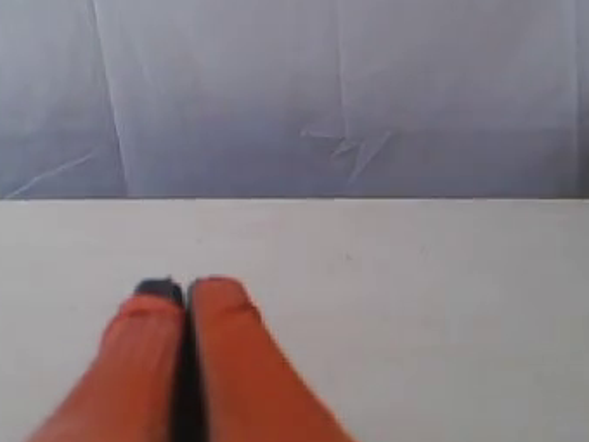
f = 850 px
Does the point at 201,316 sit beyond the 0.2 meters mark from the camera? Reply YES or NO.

NO

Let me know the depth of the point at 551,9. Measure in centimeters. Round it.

80

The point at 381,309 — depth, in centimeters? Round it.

68

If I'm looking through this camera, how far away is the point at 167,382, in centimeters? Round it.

9

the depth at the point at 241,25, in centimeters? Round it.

84

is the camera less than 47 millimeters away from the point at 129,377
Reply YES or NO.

NO

